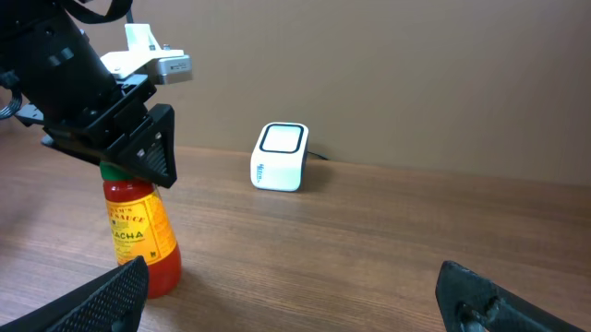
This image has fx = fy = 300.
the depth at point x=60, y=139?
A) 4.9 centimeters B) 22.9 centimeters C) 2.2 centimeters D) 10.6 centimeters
B

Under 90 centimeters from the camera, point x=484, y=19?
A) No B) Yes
B

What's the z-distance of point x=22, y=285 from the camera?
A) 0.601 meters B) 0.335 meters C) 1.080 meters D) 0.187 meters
B

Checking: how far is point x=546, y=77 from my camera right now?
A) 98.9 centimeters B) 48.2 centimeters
B

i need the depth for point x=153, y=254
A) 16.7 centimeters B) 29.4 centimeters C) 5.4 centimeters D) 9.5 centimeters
B

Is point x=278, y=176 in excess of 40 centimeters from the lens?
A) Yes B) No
A

